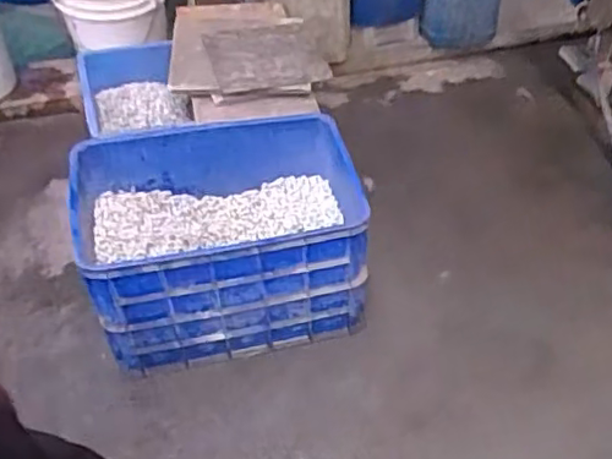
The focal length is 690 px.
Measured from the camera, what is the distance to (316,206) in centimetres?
194.8

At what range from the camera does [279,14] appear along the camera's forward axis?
7.810 feet

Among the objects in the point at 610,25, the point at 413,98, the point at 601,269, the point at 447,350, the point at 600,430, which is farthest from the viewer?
the point at 413,98

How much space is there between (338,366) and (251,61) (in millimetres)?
959

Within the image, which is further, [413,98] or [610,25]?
[413,98]

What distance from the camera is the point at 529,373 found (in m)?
1.736

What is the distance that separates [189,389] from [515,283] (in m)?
0.962

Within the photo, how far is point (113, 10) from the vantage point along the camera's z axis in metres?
2.355

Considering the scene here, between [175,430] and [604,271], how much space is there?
4.312ft

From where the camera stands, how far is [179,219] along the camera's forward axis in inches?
74.66

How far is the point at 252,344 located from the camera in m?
1.770

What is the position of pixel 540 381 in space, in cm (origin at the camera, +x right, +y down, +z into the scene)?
(61.1, 39.5, 171.9)

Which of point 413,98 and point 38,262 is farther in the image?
point 413,98

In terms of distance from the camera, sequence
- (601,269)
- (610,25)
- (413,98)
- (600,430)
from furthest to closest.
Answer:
(413,98), (610,25), (601,269), (600,430)

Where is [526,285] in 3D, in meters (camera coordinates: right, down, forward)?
(0.649, 0.164, 1.970)

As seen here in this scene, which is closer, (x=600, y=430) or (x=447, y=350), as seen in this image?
(x=600, y=430)

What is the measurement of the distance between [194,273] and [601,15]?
1.798 meters

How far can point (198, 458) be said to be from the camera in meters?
1.638

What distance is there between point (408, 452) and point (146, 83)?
1410 millimetres

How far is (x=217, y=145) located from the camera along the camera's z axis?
6.294ft

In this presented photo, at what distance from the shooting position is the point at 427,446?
5.353 ft

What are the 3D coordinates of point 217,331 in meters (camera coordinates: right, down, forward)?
(-0.209, 0.248, 1.699)

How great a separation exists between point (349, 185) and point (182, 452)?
81.7 cm
